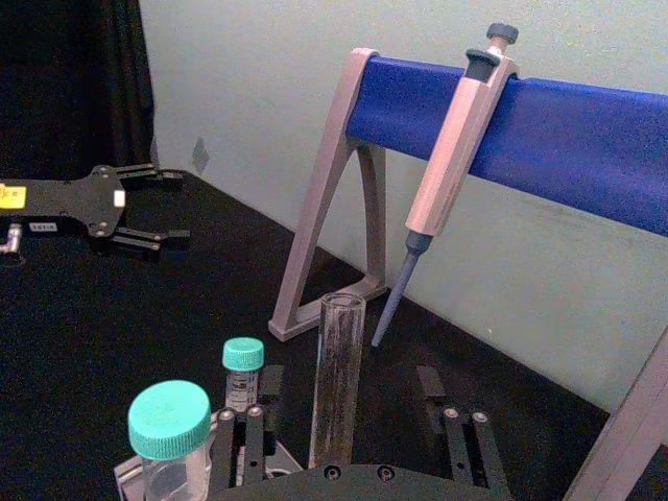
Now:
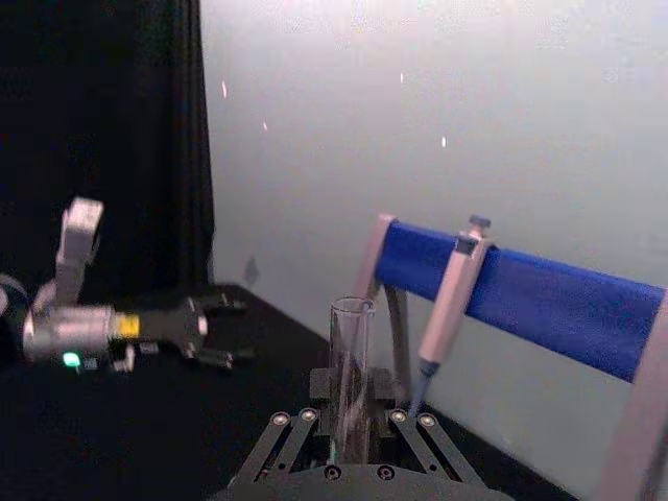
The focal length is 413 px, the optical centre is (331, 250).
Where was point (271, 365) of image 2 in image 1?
[223, 256]
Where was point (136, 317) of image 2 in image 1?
[22, 187]
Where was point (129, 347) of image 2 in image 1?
[14, 226]
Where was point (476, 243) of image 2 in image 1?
[496, 63]
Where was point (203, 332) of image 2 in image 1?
[118, 207]
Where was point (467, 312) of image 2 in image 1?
[471, 169]
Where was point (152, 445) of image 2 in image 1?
[71, 347]
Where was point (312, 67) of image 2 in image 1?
out of view
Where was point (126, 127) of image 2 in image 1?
out of view
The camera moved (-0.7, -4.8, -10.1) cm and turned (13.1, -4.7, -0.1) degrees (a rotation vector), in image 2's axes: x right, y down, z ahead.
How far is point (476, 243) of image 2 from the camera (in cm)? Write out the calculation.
In image 1: (496, 63)
Lens distortion: small
With the camera's turn undone = (496, 63) rotated by (-13.1, 4.7, 0.1) degrees = (523, 164)
Shift in y = 164 - 243 = -79 px
Pixels from centre = 164 - 250 = -86 px
Depth = (focal length × move down - pixels from centre × move ahead) / shift = (413 × (-4.8) - (-86) × (-10.1)) / (-79) = (-1982.4 - 868.6) / (-79) = -2851 / (-79) = 36.1 cm
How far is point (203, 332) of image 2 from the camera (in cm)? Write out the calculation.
In image 1: (118, 207)
Lens distortion: small
With the camera's turn undone = (118, 207) rotated by (-13.1, 4.7, 0.1) degrees = (159, 301)
Shift in x = 159 - 203 = -44 px
Pixels from centre = 159 - 331 = -172 px
Depth = (focal length × move right - pixels from centre × move ahead) / shift = (413 × (-0.7) - (-172) × (-10.1)) / (-44) = (-289.1 - 1737.2) / (-44) = -2026.3 / (-44) = 46.1 cm
